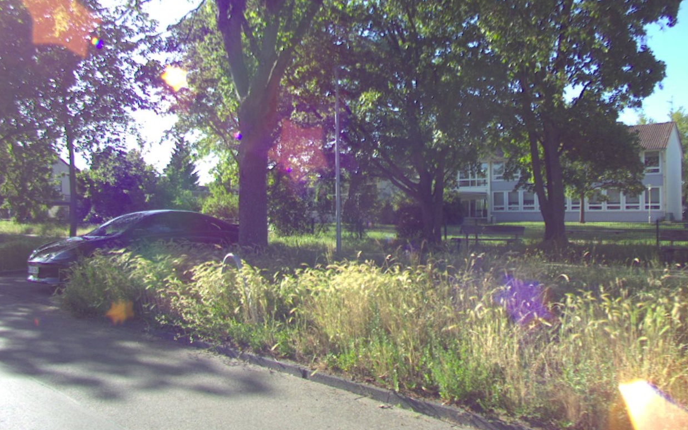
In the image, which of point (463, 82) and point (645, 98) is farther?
point (645, 98)

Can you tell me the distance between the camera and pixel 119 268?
815 centimetres

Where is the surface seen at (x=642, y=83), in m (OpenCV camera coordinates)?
(8.41, -3.59, 15.62)

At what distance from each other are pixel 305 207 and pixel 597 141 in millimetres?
11867

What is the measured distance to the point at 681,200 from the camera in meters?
62.6

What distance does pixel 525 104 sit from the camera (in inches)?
543

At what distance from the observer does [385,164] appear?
1979 cm

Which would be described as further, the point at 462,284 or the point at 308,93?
the point at 308,93

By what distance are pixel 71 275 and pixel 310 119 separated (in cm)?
1157

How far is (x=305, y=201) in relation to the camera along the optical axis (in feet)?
73.9

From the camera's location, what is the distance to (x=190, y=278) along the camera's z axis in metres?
7.74

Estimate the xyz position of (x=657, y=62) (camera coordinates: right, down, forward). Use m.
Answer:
(8.37, -3.97, 14.80)

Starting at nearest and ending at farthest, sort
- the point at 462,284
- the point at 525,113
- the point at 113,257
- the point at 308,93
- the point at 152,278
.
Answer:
the point at 462,284 → the point at 152,278 → the point at 113,257 → the point at 525,113 → the point at 308,93

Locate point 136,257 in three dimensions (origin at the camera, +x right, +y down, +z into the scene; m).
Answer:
(-3.05, 0.60, 8.18)

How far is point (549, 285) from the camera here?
17.1ft

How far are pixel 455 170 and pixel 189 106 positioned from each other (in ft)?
33.6

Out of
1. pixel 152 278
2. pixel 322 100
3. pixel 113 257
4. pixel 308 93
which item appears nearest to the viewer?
pixel 152 278

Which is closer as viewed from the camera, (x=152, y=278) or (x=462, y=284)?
(x=462, y=284)

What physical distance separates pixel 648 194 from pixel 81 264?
2348 inches

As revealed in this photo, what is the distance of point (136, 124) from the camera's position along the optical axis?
80.7ft

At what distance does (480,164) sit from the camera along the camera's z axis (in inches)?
740

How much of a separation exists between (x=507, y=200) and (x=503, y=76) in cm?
5443

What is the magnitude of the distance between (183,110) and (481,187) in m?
51.9
